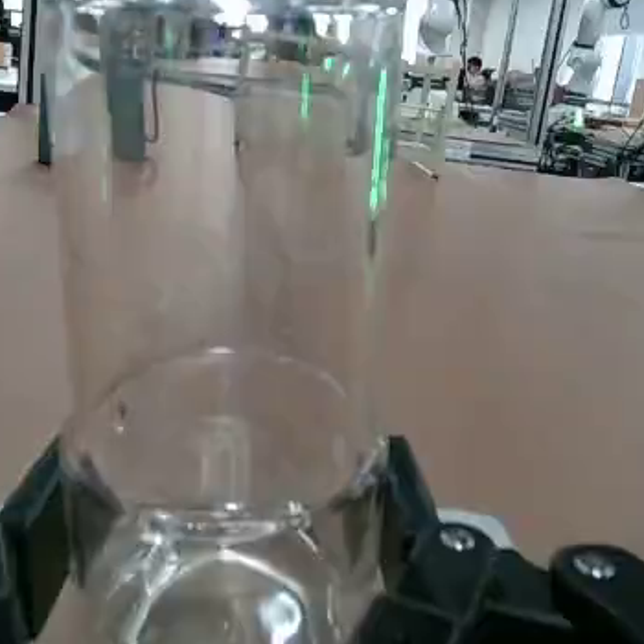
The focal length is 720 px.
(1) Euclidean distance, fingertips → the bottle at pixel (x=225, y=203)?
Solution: 6.9 centimetres
